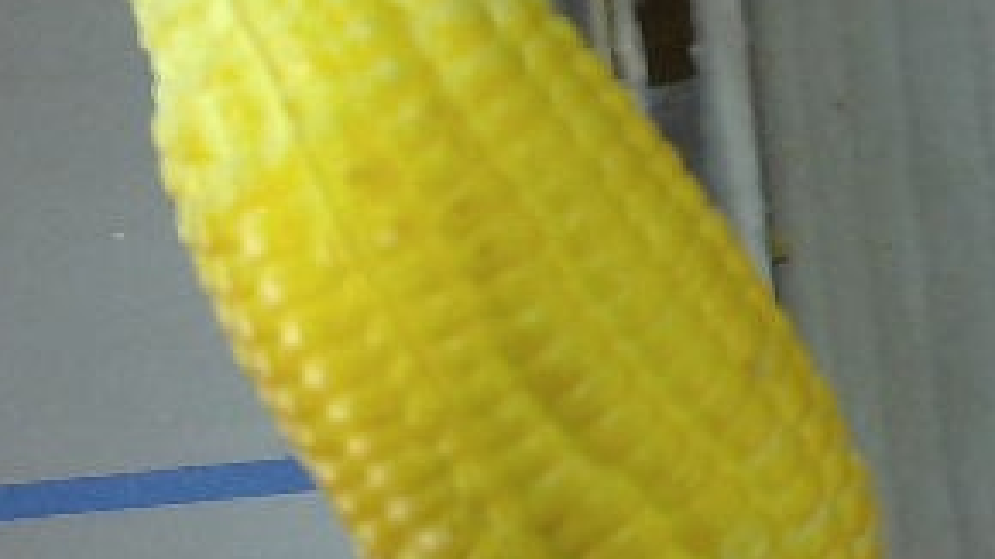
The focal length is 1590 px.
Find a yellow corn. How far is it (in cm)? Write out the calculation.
Pixel: (550, 399)
Opposite edges: (307, 460), (719, 220)
Span in pixels = √((719 − 307)² + (460 − 220)²) = 477 px
Real span ≈ 4.5 cm
Depth = focal length × real span ÷ span in pixels = 1590 × 4.5 ÷ 477 = 15.0 cm
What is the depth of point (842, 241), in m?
0.295
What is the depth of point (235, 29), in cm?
14.1
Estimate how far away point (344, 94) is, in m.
0.139
